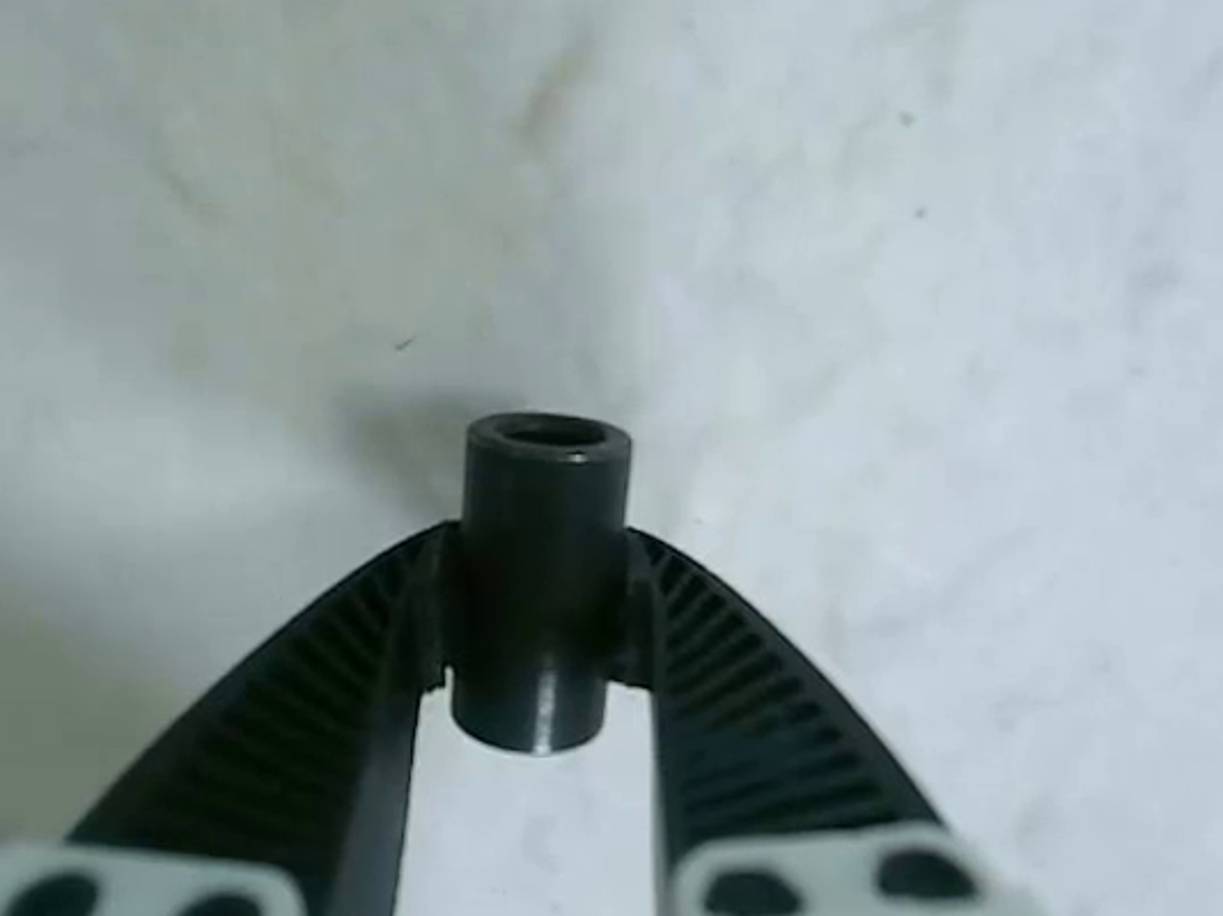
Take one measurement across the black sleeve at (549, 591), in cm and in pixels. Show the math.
Real size ~ 4.1 cm
Edges: (549, 414), (549, 754)
Apparent size = 754 - 414 = 340 px
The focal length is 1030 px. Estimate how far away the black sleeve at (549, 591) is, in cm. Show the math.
Depth = focal length * real size / apparent size = 1030 * 4.1 / 340 = 12.4 cm
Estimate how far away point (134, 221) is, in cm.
12.7
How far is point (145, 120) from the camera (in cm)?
12.4
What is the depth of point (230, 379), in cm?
13.5
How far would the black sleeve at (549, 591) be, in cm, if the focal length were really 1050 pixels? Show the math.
Depth = focal length * real size / apparent size = 1050 * 4.1 / 340 = 12.7 cm
